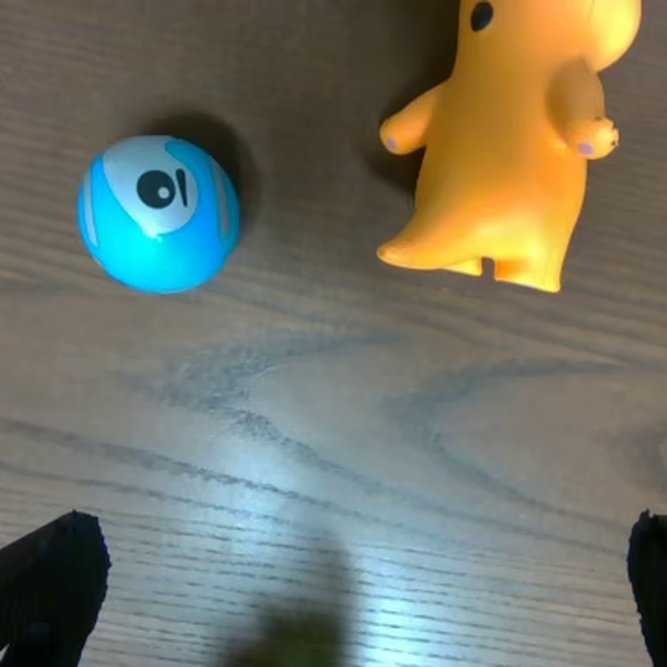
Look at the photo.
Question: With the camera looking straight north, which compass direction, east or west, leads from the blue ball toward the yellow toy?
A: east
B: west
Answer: A

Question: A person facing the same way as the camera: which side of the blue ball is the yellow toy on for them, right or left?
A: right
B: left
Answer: A

